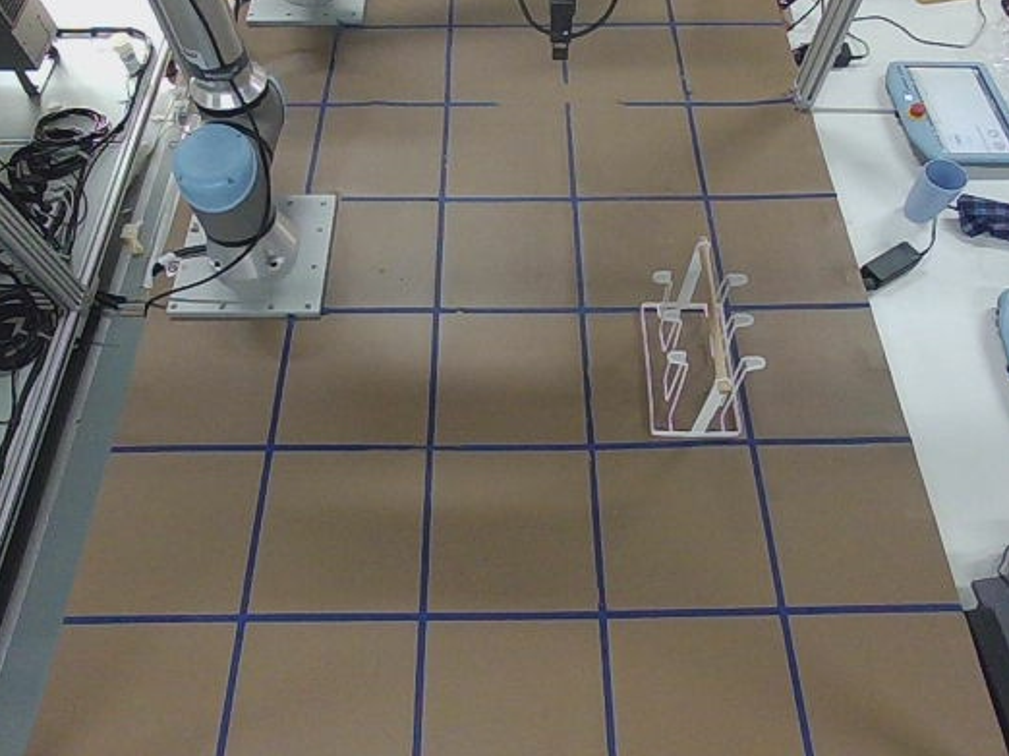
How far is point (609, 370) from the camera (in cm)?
112.1
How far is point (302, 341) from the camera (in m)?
1.154
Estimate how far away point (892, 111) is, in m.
1.491
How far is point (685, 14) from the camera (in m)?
1.558
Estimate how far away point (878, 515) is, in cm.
100.3
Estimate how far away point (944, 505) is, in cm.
108.6
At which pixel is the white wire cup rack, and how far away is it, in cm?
(694, 378), 111.5 cm
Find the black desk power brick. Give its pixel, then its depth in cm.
(895, 260), 129.2 cm
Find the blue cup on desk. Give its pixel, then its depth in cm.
(938, 180), 130.1 cm
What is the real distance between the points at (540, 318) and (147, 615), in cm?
70.6
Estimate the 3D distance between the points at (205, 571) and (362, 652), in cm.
24.6
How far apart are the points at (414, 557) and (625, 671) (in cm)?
31.3
